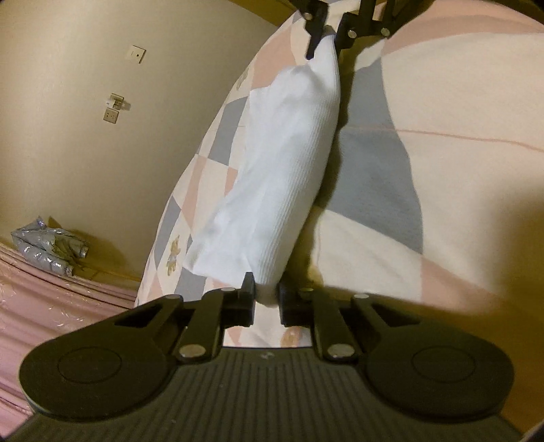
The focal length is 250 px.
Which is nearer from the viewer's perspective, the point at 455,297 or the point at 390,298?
the point at 455,297

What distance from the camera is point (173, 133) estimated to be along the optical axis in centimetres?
148.6

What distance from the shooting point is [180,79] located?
4.163ft

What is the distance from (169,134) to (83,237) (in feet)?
4.22

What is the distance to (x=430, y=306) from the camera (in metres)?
0.07

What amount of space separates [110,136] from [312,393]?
180.3 centimetres

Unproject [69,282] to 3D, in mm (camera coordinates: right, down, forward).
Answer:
(-1608, 523, 1536)

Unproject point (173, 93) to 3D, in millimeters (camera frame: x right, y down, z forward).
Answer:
(-561, -758, 1314)

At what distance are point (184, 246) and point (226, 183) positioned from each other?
0.503 feet

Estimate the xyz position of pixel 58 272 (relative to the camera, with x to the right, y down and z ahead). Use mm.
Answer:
(-1636, 430, 1443)

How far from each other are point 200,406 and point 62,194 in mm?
2220

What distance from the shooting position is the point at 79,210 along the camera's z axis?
5.424 feet

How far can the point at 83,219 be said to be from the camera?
171.0cm

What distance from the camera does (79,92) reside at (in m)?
1.13

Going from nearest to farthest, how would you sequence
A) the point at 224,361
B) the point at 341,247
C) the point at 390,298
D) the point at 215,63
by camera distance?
the point at 224,361, the point at 390,298, the point at 341,247, the point at 215,63

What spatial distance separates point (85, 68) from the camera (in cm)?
104.3

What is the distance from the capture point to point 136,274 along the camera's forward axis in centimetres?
216.7

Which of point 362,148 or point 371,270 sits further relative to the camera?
point 362,148

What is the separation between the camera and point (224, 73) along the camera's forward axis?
1.30m

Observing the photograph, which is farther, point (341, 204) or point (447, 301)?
point (341, 204)

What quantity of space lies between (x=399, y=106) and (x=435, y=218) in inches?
2.75

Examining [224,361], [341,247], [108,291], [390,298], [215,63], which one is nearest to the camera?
[224,361]

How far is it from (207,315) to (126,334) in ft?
0.10
